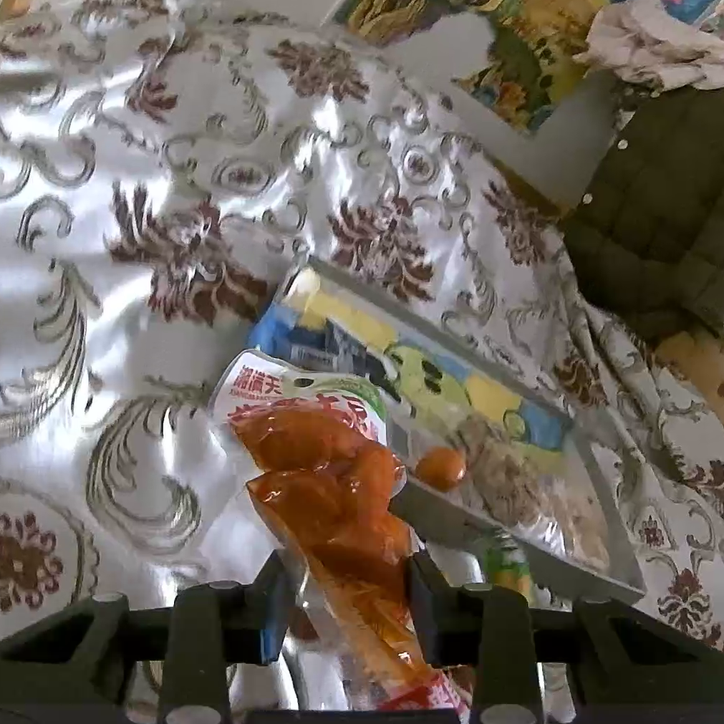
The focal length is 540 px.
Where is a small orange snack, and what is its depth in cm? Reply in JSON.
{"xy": [441, 469], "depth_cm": 34.8}
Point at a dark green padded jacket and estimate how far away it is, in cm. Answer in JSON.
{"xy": [697, 208], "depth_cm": 74.9}
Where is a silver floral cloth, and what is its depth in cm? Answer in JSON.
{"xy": [24, 265], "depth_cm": 21.1}
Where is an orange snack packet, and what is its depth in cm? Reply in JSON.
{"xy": [339, 501], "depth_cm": 15.4}
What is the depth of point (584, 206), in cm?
92.6
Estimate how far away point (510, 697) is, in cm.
6.4
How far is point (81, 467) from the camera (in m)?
0.221
